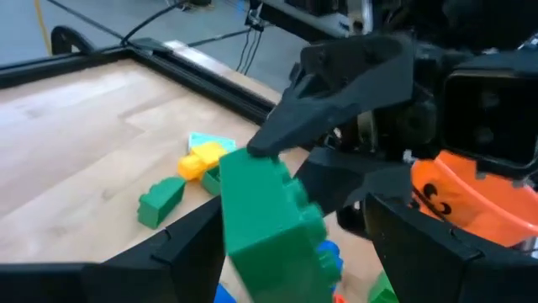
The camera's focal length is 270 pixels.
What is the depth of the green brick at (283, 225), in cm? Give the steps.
Actual span ≈ 2.8 cm
Opposite edges: (226, 243), (321, 214)
Span in pixels = √((321 - 226)² + (243 - 214)²) = 99 px
Depth = focal length · actual span / span in pixels = 270 · 2.8 / 99 = 7.6 cm
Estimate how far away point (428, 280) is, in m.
0.070
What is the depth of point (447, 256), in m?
0.062
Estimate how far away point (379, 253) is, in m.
0.095
